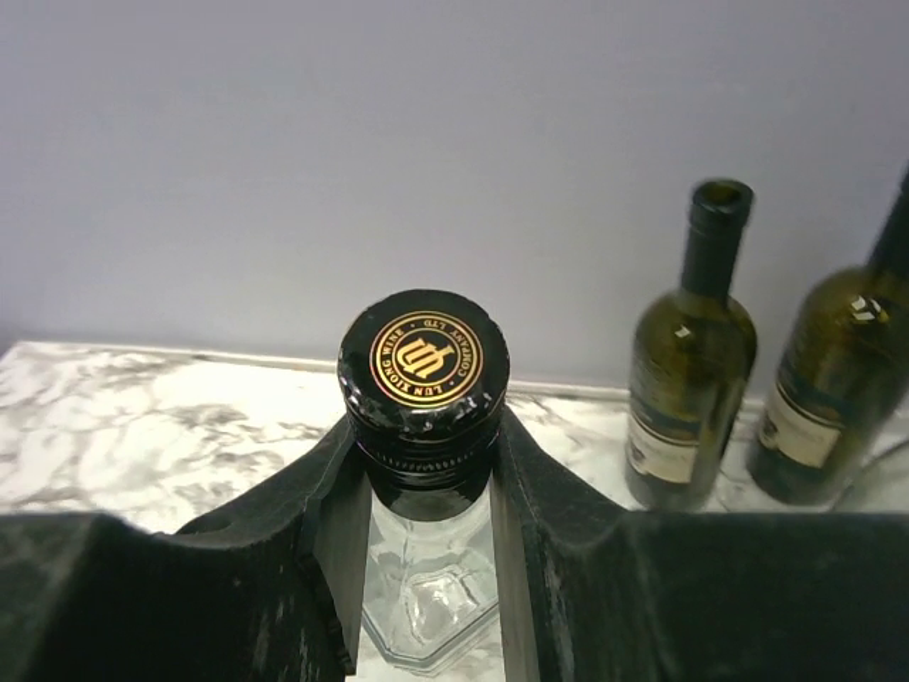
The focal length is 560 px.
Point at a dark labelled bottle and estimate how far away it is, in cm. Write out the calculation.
Position in the image: (423, 365)
Edge pixels: (343, 389), (499, 419)
Apparent size = √((499 − 343)² + (419 − 389)²) = 159 px
Physical size ≈ 2.7 cm
Depth = focal length × physical size / apparent size = 560 × 2.7 / 159 = 9.5 cm
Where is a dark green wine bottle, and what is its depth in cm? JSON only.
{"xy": [696, 340], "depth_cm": 32.5}
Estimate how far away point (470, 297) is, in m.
0.526
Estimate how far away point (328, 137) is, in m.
0.430
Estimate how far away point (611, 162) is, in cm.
39.0
